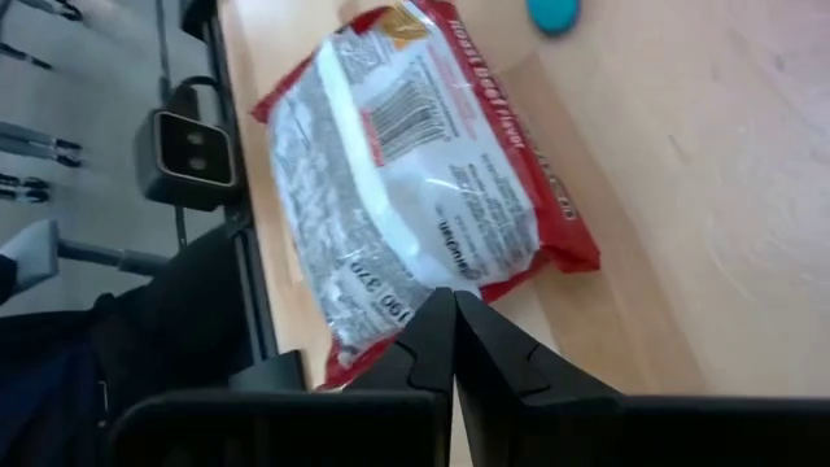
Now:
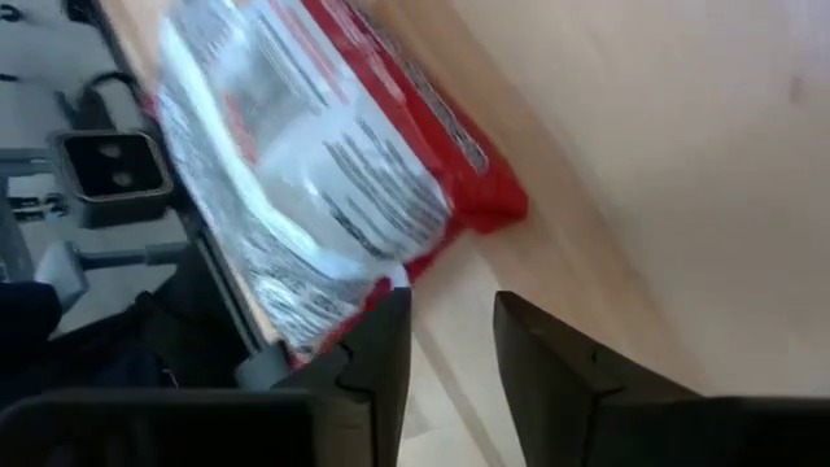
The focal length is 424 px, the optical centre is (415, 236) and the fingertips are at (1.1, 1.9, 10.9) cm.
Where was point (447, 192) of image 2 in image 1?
[541, 230]
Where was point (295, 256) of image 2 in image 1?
[391, 253]
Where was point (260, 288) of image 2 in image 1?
[338, 279]
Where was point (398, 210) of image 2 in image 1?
[497, 235]
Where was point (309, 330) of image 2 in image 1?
[367, 330]
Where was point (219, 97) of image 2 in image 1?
[360, 110]
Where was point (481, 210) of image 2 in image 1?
[565, 252]
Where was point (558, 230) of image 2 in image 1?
[615, 290]
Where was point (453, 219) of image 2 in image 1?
[540, 253]
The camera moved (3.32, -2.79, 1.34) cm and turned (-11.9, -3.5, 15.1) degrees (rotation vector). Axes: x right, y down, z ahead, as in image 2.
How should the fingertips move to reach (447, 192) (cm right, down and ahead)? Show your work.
Match in image 1: (541, 230)
Lens distortion: small
Without the rotation = (541, 230) rotated by (11.9, 3.5, -15.1) degrees = (556, 102)
Parallax in x = 556 − 447 = 109 px
Pixels from centre = 556 − 415 = 141 px
Depth = (focal length × move right − pixels from centre × move ahead) ÷ parallax = (424 × 3.32 − 141 × 1.34) ÷ 109 = (1407.68 − 188.94) ÷ 109 = 1218.74 ÷ 109 = 11.2 cm
Right of the camera = (x − centre x) × depth ÷ focal length = (447 − 415) × 11.2 ÷ 424 = 0.8 cm
Down from the camera = (y − centre y) × depth ÷ focal length = (192 − 236) × 11.2 ÷ 424 = -1.2 cm
Offset = (right, down, depth) − fingertips = (0.8, -1.2, 11.2) − (1.1, 1.9, 10.9) = (-0.3, -3.1, 0.3) cm
Is that point where the fingertips would close? no
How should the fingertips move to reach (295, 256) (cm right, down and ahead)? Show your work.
Match in image 1: (391, 253)
Lens distortion: small
Without the rotation = (391, 253) rotated by (11.9, 3.5, -15.1) degrees = (410, 168)
Parallax in x = 410 − 295 = 115 px
Pixels from centre = 410 − 415 = -5 px
Depth = (focal length × move right − pixels from centre × move ahead) ÷ parallax = (424 × 3.32 − (-5) × 1.34) ÷ 115 = (1407.68 − (-6.7)) ÷ 115 = 1414.38 ÷ 115 = 12.3 cm
Right of the camera = (x − centre x) × depth ÷ focal length = (295 − 415) × 12.3 ÷ 424 = -3.5 cm
Down from the camera = (y − centre y) × depth ÷ focal length = (256 − 236) × 12.3 ÷ 424 = 0.6 cm
Offset = (right, down, depth) − fingertips = (-3.5, 0.6, 12.3) − (1.1, 1.9, 10.9) = (-4.6, -1.3, 1.4) cm
Is that point where the fingertips would close? no
